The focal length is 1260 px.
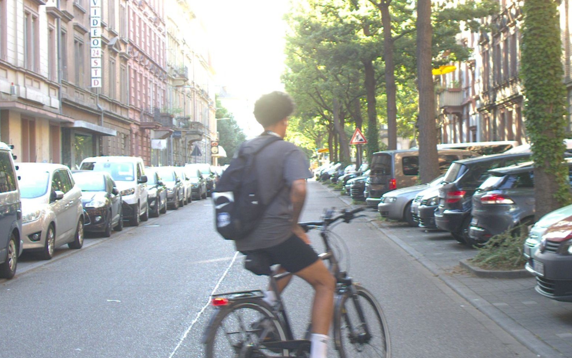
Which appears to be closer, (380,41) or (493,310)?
(493,310)

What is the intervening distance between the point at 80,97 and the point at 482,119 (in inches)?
1162

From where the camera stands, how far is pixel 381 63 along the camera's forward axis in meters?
56.8

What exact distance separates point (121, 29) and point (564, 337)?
184 ft

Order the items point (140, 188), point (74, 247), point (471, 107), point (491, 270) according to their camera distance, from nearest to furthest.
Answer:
point (491, 270), point (74, 247), point (140, 188), point (471, 107)

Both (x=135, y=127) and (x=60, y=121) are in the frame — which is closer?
(x=60, y=121)

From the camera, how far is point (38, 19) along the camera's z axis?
45.2 m

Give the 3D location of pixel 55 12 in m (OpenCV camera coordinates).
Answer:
(-8.83, -6.31, 48.04)

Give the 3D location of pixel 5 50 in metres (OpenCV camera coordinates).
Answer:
(-8.91, -4.06, 39.90)

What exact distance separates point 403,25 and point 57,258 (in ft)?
95.0

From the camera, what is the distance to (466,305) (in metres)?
13.6

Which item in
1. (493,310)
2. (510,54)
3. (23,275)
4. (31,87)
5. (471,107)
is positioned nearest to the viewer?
(493,310)

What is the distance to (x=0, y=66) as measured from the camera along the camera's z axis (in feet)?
129

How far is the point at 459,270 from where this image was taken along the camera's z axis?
17441 mm

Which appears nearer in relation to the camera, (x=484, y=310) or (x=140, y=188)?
(x=484, y=310)

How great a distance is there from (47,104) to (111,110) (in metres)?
17.2

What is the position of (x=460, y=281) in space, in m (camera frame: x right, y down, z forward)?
(2.22, 1.30, 16.06)

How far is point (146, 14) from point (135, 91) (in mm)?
7765

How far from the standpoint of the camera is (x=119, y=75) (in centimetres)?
6446

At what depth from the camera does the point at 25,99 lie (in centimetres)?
4018

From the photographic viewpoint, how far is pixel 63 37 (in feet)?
164

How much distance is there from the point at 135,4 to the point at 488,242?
53.5 m

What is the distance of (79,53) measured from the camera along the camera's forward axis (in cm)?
5294
